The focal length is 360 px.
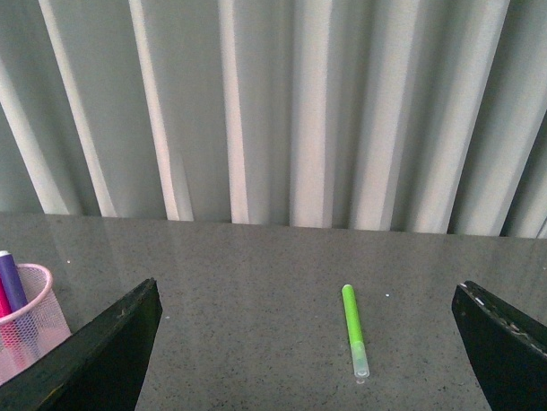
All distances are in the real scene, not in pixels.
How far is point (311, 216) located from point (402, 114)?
0.752 feet

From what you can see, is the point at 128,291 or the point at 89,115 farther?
the point at 89,115

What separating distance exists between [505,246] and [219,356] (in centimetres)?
49.8

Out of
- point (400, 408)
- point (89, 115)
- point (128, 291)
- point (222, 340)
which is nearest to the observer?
point (400, 408)

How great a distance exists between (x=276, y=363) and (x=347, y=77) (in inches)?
16.53

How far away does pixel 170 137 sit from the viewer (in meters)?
0.580

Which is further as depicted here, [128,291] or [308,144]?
[308,144]

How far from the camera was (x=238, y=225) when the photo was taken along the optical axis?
2.142ft

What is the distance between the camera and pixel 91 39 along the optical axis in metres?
0.524

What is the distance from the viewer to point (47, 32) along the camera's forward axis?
1.776 ft

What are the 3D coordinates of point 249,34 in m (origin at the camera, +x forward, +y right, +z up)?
(0.501, -0.033, 0.239)

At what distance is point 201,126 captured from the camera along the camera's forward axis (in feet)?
1.993

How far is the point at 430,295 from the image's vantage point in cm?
48.6

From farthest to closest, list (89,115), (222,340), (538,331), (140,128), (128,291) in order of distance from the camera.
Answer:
(140,128)
(89,115)
(128,291)
(222,340)
(538,331)

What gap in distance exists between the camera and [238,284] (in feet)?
1.664

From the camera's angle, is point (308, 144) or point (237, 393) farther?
point (308, 144)

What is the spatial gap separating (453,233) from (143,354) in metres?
0.677

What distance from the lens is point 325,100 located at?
0.527m

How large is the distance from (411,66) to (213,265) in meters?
0.405

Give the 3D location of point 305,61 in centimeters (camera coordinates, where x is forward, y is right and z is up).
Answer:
(51.6, 4.6, 20.7)

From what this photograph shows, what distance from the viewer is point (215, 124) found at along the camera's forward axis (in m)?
0.606

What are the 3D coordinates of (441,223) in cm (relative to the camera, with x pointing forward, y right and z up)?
(62.5, 29.5, -3.2)

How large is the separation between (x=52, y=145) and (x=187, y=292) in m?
0.382
